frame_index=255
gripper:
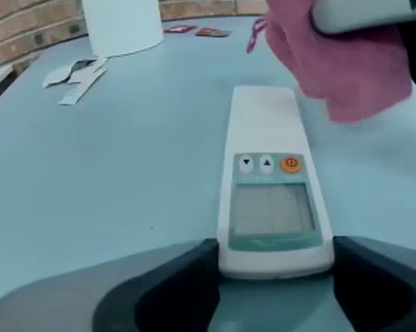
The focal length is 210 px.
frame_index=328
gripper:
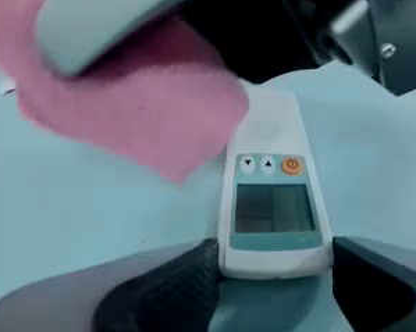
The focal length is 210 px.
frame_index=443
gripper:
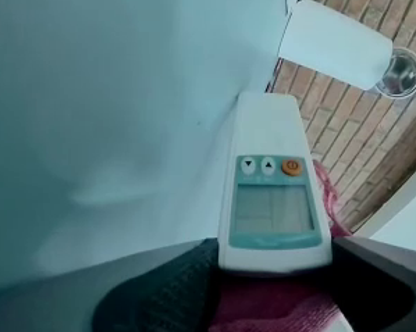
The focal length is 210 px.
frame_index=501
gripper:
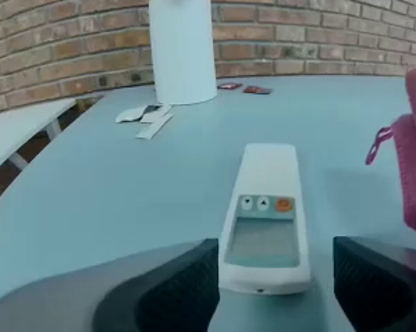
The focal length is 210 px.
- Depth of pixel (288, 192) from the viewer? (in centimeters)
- Around 16.7 cm
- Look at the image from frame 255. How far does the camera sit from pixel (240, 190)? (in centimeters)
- Around 11.7 cm
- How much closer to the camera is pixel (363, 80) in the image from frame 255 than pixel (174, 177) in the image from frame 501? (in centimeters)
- 13.9 cm
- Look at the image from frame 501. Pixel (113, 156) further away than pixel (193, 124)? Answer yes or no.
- No
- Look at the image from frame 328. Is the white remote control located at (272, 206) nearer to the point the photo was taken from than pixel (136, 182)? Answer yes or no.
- Yes
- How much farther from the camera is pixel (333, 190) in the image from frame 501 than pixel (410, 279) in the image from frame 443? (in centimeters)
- 13.1 cm
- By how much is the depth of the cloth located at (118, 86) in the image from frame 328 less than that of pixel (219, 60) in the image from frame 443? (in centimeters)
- 2.3 cm
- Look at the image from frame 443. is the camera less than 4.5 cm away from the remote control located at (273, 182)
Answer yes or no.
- No
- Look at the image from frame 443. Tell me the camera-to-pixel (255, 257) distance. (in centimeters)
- Around 8.6 cm
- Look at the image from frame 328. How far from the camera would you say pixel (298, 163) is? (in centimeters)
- Around 10.9 cm
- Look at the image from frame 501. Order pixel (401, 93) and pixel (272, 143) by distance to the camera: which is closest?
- Pixel (272, 143)
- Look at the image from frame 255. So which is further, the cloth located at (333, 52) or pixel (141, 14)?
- Pixel (141, 14)
